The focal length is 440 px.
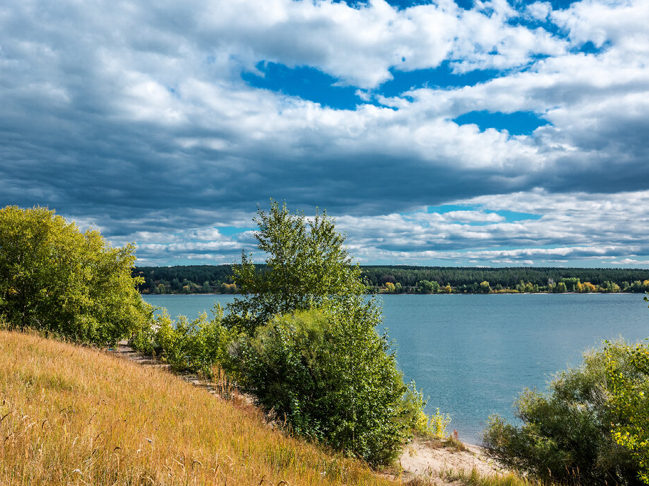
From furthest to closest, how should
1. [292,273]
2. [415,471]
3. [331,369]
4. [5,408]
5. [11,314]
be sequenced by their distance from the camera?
1. [11,314]
2. [292,273]
3. [415,471]
4. [331,369]
5. [5,408]

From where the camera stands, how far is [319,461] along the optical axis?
25.2 feet

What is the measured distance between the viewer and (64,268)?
31090 millimetres

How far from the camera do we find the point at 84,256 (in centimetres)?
3270

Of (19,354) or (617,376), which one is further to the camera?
(617,376)

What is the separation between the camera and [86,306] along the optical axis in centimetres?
3049

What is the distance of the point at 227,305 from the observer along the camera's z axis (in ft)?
87.9

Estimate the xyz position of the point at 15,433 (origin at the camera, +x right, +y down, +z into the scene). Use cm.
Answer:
(-325, 201, 436)

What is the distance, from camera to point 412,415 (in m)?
18.4

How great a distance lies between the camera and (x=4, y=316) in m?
27.9

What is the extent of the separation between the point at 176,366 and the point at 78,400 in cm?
2662

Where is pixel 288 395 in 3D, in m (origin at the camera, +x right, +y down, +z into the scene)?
(-1.24, 5.06, 14.35)

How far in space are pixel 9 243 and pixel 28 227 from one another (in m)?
2.20

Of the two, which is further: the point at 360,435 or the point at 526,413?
the point at 526,413

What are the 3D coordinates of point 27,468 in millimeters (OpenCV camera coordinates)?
(-2589, 1974, 3620)

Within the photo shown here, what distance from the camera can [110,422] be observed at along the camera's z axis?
5843 millimetres

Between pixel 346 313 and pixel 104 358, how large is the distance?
8.28m

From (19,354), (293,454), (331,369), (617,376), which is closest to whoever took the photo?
(293,454)

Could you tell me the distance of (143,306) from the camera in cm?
3793

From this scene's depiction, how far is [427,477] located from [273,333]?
23.1ft

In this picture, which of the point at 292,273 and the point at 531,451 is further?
the point at 292,273

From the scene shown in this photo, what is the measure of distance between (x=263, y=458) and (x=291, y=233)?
20251 millimetres

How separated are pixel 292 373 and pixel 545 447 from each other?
1072cm
